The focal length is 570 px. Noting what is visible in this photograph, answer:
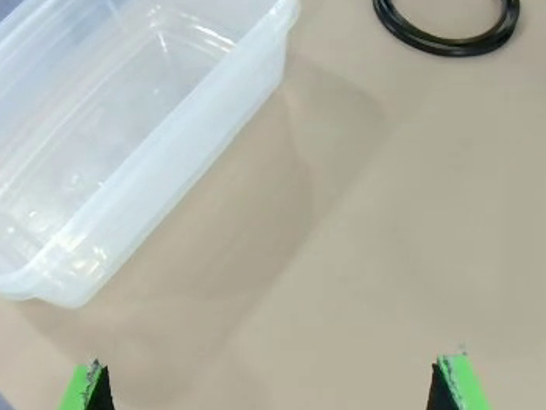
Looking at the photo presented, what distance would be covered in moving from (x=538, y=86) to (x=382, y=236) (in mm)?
230

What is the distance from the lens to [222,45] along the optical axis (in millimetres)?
533

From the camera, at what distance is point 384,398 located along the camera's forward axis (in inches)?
15.30

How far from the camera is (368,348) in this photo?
1.333ft

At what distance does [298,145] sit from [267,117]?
4.2 cm

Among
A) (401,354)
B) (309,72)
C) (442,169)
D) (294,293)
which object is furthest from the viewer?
(309,72)

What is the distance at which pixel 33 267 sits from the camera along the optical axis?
1.104 feet

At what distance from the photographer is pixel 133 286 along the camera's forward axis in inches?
17.47

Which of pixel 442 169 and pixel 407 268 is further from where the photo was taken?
pixel 442 169

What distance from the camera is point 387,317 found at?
0.42 meters

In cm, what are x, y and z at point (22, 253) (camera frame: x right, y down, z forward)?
(-21.6, 3.8, 45.4)

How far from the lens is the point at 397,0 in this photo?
1.843ft

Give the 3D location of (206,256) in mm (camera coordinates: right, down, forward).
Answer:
(-53, 41, 449)

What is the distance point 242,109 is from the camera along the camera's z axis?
0.47 metres

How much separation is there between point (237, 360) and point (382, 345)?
109mm

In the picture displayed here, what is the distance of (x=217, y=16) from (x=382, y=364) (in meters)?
0.35

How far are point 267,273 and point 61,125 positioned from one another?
245mm

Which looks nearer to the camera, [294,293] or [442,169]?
[294,293]

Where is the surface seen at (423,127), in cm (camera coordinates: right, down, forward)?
(13.3, -7.1, 48.9)

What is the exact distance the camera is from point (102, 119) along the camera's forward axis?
0.51 meters

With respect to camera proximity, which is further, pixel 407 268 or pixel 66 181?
pixel 66 181

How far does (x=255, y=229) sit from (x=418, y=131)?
17.0cm

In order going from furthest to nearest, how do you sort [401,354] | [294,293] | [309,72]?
[309,72]
[294,293]
[401,354]
